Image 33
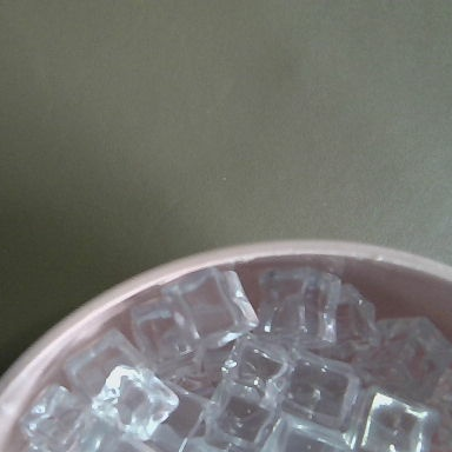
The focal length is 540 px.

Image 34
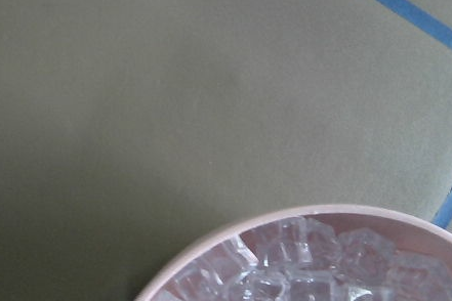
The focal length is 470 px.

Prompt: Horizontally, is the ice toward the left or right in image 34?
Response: right

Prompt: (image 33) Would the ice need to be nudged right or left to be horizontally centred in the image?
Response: right

